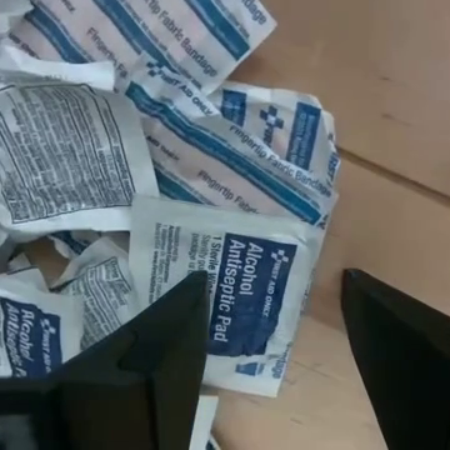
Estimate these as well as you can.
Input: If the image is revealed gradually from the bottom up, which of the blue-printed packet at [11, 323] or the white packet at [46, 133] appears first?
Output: The blue-printed packet.
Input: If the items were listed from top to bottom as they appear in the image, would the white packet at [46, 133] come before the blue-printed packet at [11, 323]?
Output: Yes.
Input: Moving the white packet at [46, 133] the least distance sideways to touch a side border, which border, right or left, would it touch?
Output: Left.
